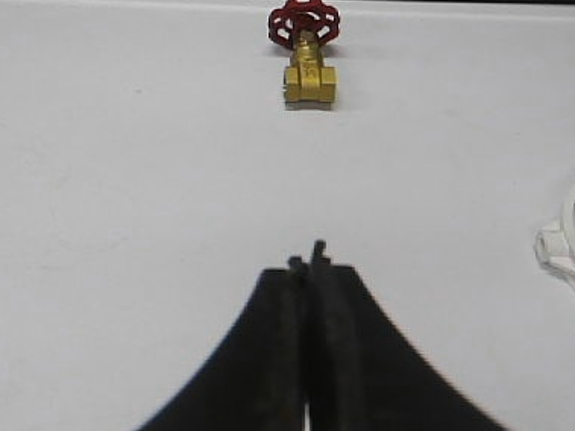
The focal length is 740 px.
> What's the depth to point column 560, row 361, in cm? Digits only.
38.6
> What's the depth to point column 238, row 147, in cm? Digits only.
47.3
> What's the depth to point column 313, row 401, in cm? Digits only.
11.5
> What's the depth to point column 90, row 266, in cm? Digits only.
40.7
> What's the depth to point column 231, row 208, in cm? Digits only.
44.0
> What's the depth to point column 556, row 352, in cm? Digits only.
39.0
